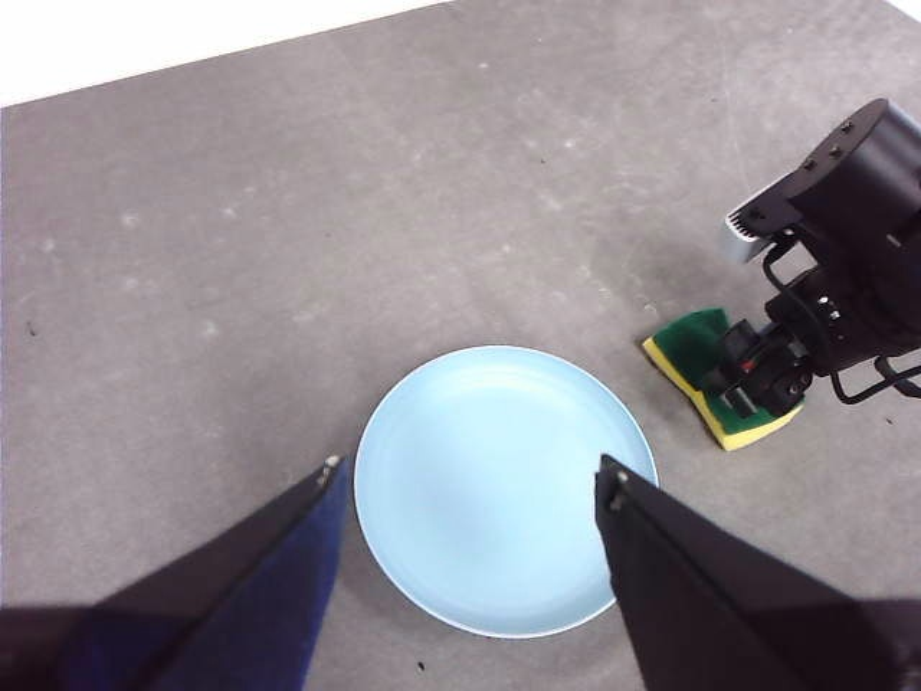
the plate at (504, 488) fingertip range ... 32.4 cm
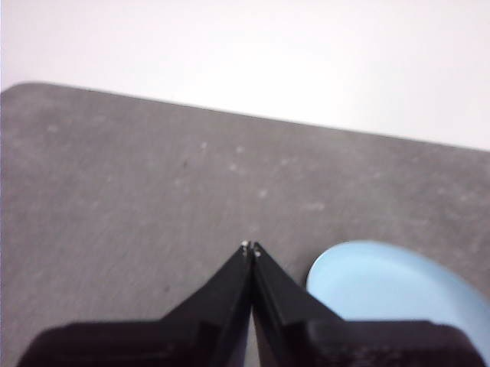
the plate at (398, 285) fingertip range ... 32.3 cm
